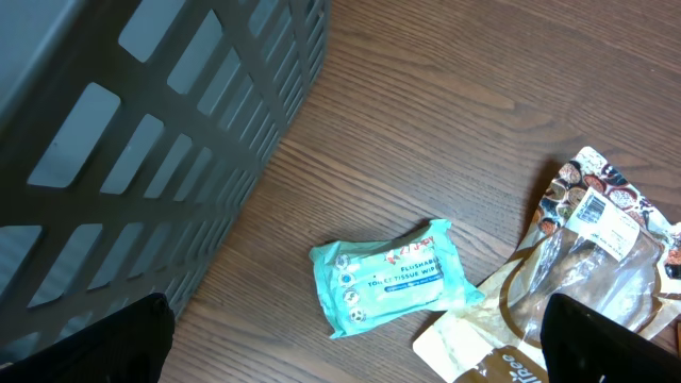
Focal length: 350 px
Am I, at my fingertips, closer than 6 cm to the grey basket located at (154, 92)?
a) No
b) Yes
a)
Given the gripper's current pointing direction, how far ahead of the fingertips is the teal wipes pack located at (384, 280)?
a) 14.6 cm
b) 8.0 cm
a)
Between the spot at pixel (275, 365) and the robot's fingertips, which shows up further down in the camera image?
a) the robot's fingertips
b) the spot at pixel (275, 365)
b)
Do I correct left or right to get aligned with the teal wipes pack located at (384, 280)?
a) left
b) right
b)
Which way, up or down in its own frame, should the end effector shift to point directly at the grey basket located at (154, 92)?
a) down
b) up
b)
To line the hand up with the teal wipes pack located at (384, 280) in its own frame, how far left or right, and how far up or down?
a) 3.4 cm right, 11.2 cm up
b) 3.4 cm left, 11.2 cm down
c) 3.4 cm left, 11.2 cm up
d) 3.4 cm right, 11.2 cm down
d)
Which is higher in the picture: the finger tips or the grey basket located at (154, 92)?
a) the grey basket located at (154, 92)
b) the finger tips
a)
